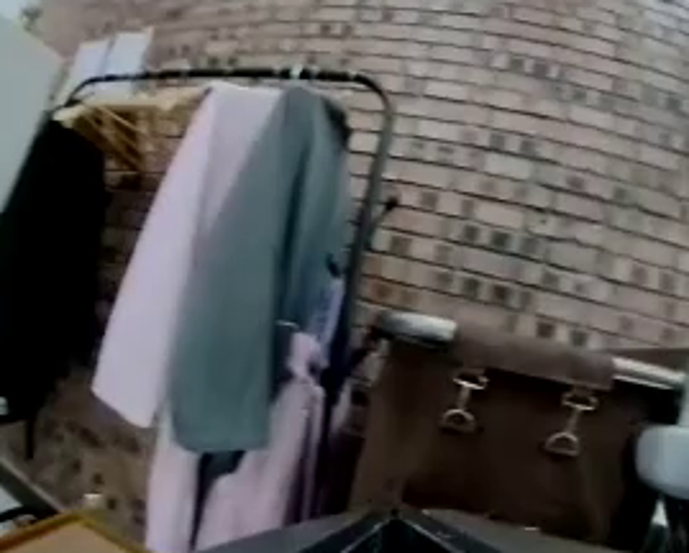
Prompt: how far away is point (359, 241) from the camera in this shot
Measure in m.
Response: Point (359, 241) sits about 0.689m away.

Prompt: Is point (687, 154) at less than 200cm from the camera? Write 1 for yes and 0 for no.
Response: 1

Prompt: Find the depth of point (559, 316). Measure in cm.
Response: The camera is 77.6cm from point (559, 316).

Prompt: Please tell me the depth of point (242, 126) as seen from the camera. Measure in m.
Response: The camera is 0.547m from point (242, 126).

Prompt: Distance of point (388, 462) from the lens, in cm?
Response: I'd say 37.2cm.

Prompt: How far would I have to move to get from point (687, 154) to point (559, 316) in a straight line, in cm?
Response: It's about 55.0cm.

